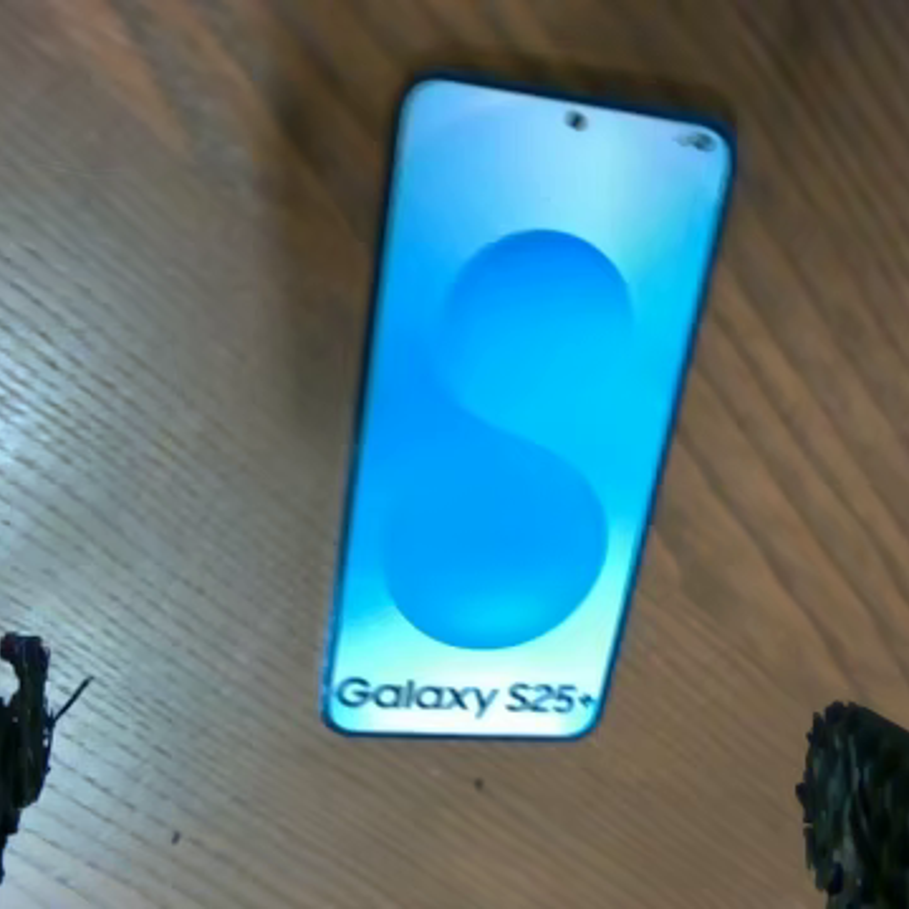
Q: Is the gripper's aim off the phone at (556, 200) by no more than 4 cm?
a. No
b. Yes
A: a
